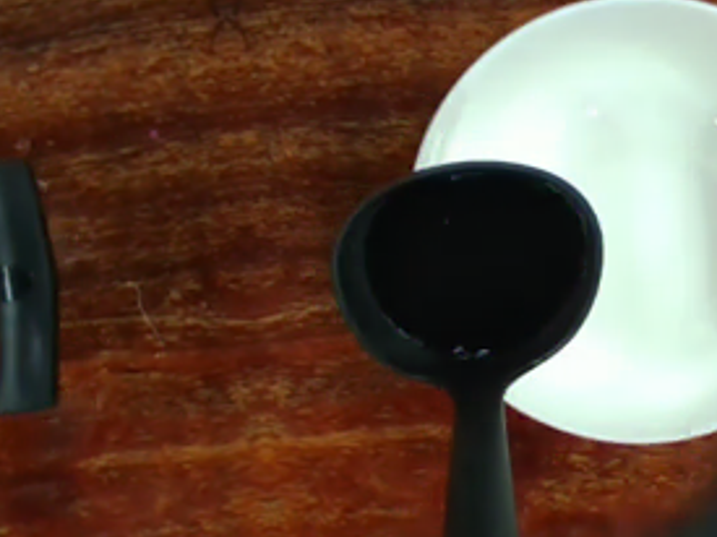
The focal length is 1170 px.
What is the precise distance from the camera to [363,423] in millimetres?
573

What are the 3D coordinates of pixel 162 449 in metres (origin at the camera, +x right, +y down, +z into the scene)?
(-0.096, 0.090, 0.596)

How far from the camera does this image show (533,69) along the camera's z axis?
504 millimetres

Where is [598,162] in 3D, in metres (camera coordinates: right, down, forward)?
(0.111, -0.050, 0.543)

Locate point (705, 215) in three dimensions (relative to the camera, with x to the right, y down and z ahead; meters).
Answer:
(0.160, -0.025, 0.532)

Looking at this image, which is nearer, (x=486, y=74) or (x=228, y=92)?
(x=486, y=74)

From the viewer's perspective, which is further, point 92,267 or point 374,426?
point 92,267

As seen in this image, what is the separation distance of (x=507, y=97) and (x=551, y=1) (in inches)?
3.33

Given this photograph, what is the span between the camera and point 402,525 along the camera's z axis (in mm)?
564

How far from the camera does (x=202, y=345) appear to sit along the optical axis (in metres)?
0.59

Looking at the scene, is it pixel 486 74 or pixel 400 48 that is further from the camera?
pixel 400 48

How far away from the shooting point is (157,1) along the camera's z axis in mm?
613

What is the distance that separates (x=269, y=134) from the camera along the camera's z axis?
595 mm

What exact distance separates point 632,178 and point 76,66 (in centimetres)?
28.5

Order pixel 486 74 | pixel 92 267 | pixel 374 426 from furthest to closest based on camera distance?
pixel 92 267, pixel 374 426, pixel 486 74

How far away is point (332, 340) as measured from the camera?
0.58 metres

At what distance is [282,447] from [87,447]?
0.330 ft

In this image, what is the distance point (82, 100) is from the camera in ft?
2.03

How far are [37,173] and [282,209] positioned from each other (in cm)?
12.9

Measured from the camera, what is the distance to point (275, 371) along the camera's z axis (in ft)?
1.92

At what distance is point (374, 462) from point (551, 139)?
0.580 ft

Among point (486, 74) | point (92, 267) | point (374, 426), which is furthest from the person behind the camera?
point (92, 267)

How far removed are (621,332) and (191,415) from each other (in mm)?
216
